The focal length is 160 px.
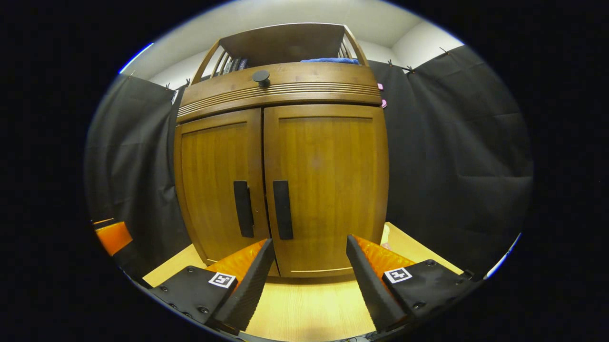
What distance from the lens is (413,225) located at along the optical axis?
0.867 meters

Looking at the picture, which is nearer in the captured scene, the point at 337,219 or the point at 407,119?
the point at 337,219

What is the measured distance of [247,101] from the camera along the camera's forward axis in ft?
0.968

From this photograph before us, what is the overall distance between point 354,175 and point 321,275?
0.337 metres

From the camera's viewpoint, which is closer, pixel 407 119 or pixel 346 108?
pixel 346 108

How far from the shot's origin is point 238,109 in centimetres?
30.4

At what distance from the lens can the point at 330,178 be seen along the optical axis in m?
0.312

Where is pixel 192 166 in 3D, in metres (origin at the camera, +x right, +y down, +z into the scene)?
(-0.292, -0.025, 0.315)

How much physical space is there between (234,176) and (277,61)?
65.7 centimetres

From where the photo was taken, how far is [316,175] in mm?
312

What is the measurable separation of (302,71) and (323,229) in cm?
43.2

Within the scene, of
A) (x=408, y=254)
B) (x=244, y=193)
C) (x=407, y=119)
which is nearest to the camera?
(x=244, y=193)

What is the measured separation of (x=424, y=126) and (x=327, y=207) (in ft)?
3.359

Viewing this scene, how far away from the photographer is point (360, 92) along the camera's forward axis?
292mm

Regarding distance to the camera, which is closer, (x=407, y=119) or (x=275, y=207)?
(x=275, y=207)

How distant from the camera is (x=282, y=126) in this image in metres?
0.303

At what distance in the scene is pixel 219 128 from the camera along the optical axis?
30.6 cm

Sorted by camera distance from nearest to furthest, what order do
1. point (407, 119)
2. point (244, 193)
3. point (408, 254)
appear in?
1. point (244, 193)
2. point (408, 254)
3. point (407, 119)

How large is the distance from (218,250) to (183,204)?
187mm

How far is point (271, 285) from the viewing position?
382mm

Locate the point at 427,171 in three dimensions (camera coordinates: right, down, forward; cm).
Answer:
(84.2, -2.1, 80.3)

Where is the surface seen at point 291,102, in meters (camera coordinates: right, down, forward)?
(-0.030, -0.179, 0.299)

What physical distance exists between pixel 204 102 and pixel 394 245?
1.002 meters
